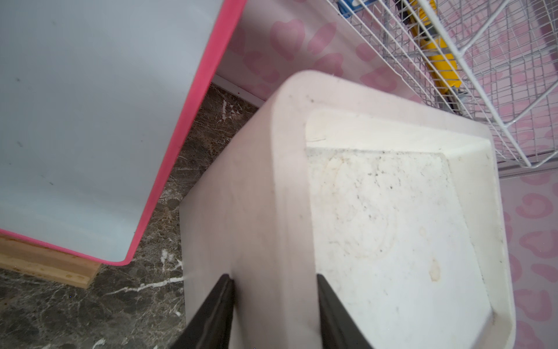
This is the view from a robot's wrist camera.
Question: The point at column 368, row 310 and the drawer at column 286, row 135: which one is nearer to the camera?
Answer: the drawer at column 286, row 135

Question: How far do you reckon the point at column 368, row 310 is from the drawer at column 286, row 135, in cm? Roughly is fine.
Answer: 11 cm

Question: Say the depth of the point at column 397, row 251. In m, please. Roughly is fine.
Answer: 0.13 m

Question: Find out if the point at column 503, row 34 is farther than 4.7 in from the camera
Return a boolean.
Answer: true

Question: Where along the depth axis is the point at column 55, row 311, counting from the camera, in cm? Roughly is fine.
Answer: 21 cm

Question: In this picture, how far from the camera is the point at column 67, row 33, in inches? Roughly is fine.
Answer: 3 in

